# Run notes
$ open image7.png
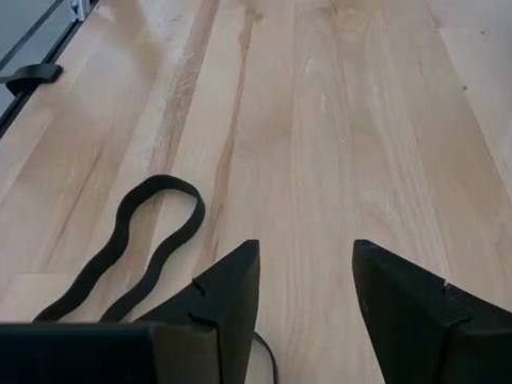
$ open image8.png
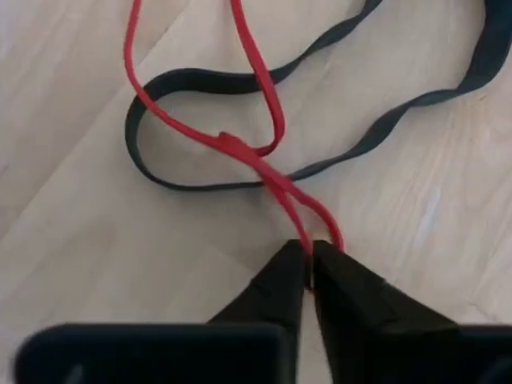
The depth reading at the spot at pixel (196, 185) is 0.106m.
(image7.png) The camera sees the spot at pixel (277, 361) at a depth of 0.178m.
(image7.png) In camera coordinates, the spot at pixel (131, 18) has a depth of 0.445m.
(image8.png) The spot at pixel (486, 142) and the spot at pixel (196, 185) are 0.112m apart.
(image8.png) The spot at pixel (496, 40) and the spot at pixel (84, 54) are 0.147m apart.
